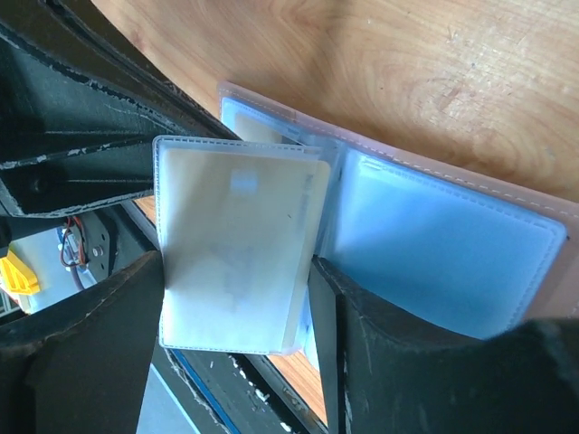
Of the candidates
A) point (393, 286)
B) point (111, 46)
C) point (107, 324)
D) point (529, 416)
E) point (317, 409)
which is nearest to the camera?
point (529, 416)

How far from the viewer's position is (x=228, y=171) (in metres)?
0.12

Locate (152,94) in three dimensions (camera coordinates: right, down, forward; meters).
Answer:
(-0.042, -0.038, 0.116)

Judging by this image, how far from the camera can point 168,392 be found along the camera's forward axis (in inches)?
13.79

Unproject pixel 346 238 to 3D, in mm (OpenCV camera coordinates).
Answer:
(20, 7, 139)

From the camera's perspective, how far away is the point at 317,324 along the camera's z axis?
0.13 metres

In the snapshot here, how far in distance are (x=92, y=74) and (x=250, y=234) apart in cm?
7.0

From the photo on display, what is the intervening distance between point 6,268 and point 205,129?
73.8cm

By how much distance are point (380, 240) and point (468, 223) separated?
0.03 meters

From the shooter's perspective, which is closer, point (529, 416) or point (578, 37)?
point (529, 416)

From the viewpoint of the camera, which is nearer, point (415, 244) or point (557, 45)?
point (557, 45)

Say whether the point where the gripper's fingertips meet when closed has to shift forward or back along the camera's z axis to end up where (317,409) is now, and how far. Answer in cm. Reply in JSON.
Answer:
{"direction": "forward", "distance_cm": 6.4}

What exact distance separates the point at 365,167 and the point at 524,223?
0.05 meters

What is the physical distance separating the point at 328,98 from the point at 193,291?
90 millimetres

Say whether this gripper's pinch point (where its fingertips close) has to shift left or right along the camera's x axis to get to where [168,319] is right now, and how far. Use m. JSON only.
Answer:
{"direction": "left", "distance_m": 0.028}

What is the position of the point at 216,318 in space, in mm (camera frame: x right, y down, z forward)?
(-29, 40, 152)

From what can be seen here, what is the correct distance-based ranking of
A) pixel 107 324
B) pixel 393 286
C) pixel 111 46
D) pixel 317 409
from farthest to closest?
pixel 317 409
pixel 393 286
pixel 111 46
pixel 107 324

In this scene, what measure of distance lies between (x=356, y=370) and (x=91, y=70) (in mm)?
102

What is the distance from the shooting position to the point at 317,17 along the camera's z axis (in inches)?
5.56

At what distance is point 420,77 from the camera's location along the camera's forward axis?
0.410ft

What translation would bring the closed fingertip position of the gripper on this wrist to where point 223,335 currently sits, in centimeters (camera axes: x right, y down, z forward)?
(-0.6, 3.1, 0.9)

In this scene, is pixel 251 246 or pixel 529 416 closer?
pixel 529 416

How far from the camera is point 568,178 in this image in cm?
10.9

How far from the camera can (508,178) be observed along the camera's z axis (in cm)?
11.8

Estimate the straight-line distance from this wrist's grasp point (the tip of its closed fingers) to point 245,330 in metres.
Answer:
0.03

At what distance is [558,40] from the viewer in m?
0.10

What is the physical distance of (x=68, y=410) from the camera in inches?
2.66
